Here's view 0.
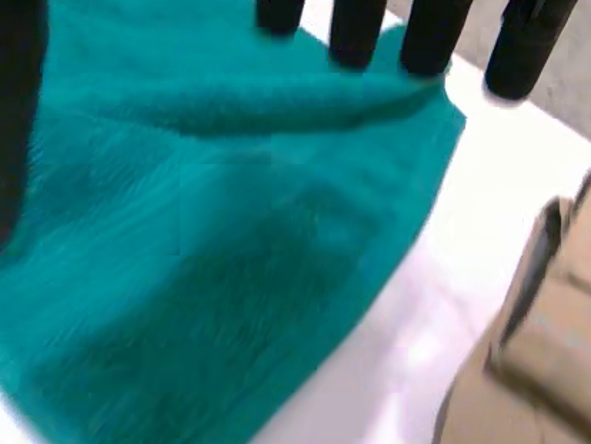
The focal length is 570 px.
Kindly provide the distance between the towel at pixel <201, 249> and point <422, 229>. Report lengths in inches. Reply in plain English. I'd say 5 inches.
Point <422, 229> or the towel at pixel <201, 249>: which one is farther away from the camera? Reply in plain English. point <422, 229>
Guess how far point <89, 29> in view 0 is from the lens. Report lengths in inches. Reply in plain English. The depth is 13 inches.
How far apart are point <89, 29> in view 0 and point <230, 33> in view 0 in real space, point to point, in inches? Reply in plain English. ~4 inches
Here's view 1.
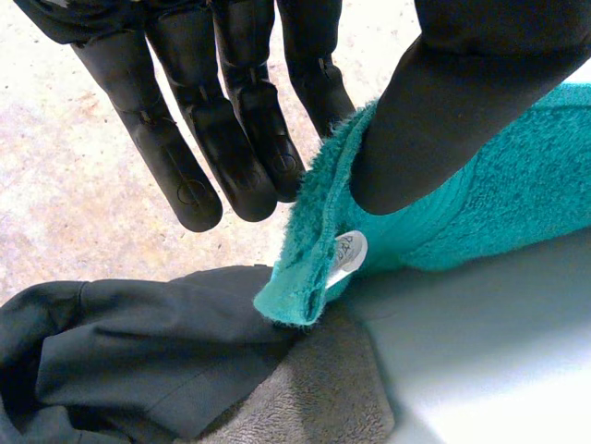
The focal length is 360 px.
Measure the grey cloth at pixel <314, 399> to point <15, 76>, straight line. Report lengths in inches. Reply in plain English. approx 25 inches
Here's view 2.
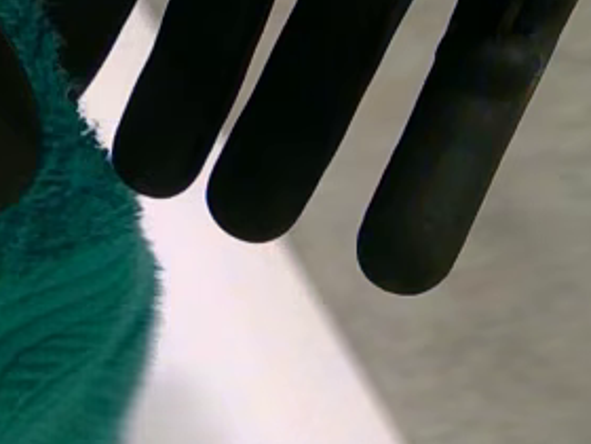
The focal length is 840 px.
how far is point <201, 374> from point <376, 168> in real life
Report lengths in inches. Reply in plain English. Straight line: 10 inches.
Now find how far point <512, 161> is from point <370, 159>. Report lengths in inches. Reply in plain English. Approximately 4 inches.
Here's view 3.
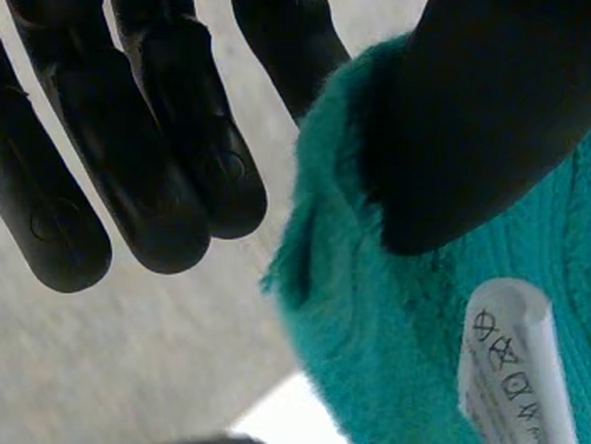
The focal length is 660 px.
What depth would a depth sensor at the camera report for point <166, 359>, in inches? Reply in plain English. Looks like 29 inches.
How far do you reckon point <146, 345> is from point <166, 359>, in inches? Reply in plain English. 1 inch or so.
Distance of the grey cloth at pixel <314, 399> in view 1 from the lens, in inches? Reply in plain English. Its depth is about 10 inches.
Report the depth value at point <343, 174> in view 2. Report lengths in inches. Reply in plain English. The depth is 28 inches.
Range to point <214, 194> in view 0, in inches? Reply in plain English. Looks like 10 inches.
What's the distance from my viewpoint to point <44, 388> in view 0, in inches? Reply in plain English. Looks like 6 inches.
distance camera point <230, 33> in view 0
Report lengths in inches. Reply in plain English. About 15 inches.
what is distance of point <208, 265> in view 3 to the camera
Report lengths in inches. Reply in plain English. Maybe 30 inches.
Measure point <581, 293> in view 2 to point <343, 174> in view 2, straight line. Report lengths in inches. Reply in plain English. Close to 8 inches.
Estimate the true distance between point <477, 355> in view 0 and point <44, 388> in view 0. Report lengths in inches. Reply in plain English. roughly 7 inches
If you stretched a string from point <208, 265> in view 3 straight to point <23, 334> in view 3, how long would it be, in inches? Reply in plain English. Just about 8 inches.
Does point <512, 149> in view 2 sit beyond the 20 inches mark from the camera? yes
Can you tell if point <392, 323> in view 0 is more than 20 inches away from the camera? no
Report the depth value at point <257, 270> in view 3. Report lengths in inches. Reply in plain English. I'd estimate 31 inches.
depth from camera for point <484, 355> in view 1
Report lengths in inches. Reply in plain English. It's 9 inches away.
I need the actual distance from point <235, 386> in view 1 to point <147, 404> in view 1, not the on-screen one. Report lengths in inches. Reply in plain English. About 2 inches apart.
